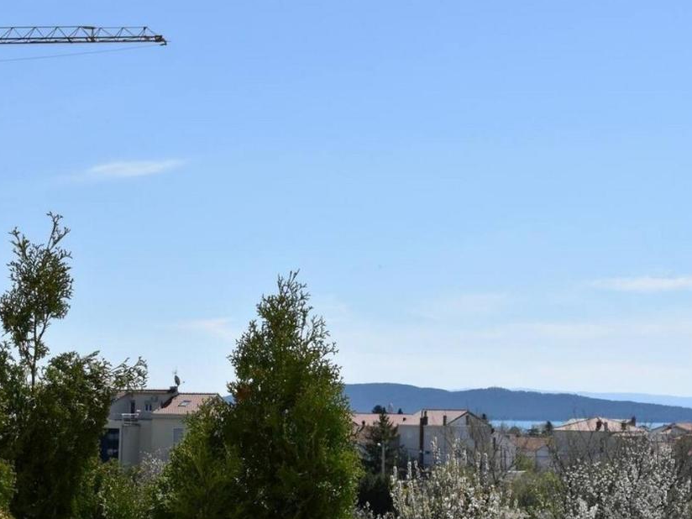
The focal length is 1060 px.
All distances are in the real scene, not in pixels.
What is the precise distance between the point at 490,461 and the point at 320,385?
82.0 feet

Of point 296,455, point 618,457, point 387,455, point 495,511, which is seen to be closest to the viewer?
point 296,455

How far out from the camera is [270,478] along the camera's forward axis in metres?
8.57

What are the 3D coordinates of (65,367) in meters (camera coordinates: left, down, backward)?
(2.38, 0.92, -9.14)

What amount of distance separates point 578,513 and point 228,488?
19186 millimetres

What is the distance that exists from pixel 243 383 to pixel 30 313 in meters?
2.00

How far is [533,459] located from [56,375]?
161 ft

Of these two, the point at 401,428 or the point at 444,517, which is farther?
the point at 401,428

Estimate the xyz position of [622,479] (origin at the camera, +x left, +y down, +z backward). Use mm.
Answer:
(-7131, 5663, -26996)

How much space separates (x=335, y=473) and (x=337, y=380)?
2.69 feet

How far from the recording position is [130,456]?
5369cm

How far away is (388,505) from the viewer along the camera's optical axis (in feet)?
141

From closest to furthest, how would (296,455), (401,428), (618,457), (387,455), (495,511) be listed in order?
(296,455) → (495,511) → (618,457) → (387,455) → (401,428)

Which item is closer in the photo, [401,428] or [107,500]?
[107,500]

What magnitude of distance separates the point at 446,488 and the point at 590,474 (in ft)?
22.1

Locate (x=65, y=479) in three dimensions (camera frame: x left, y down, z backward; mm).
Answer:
(2315, 1826, -8867)

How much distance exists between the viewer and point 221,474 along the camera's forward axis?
26.8ft

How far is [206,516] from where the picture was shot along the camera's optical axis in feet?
26.6

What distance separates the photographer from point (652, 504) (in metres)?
26.1

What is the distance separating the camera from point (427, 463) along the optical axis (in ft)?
214

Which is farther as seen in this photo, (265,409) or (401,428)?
(401,428)

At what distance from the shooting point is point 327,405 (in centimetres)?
867

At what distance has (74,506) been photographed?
8907 millimetres
